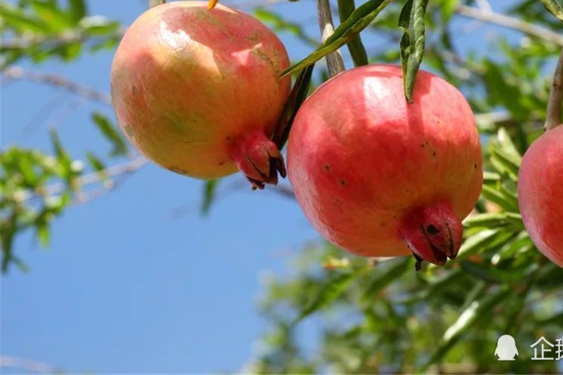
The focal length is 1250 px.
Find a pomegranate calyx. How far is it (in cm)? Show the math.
Location: (432, 233)
Edge pixels: (420, 207), (445, 262)
Apparent size = √((445 − 420)² + (262 − 207)²) = 60 px
Real size ≈ 2.7 cm
Distance from the camera = focal length × real size / apparent size = 1250 × 2.7 / 60 = 56.2 cm
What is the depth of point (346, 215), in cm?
54.4
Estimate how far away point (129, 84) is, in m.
0.574
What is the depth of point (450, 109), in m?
0.554
